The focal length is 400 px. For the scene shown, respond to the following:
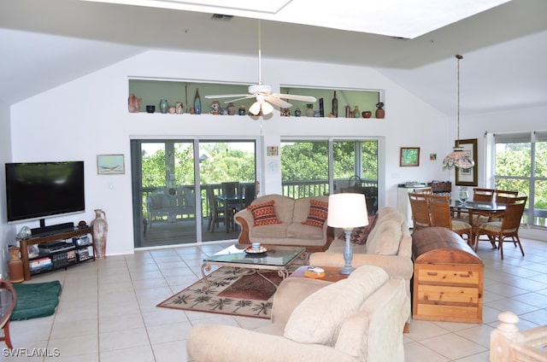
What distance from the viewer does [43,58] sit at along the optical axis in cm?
516

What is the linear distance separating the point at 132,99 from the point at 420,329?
5.91 m

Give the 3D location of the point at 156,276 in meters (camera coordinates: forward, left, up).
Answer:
(5.81, 1.69, -1.38)

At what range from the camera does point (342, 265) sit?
3.90 meters

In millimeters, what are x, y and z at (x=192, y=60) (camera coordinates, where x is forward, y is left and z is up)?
(7543, 1523, 2281)

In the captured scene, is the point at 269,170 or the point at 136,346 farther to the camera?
the point at 269,170

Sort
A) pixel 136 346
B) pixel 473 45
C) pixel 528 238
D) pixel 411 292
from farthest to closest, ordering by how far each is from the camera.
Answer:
pixel 528 238 > pixel 473 45 > pixel 411 292 > pixel 136 346

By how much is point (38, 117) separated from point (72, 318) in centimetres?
382

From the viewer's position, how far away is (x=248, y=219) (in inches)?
260

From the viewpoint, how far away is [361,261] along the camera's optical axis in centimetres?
386

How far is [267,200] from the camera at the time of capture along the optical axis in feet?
23.3

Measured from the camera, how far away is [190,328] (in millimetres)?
3980

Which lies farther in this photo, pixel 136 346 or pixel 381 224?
pixel 381 224

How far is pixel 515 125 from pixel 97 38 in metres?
7.92

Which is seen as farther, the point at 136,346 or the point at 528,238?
the point at 528,238

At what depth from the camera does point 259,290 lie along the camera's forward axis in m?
5.05

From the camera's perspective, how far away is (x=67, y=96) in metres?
6.75

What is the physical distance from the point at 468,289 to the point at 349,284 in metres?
2.30

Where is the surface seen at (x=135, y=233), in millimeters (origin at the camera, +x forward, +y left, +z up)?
(7539, 2602, -991)

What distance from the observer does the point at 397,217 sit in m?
4.79

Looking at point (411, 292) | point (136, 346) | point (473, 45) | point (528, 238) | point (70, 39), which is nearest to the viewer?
point (136, 346)

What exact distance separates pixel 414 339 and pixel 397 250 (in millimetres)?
824

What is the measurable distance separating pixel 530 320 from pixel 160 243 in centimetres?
605
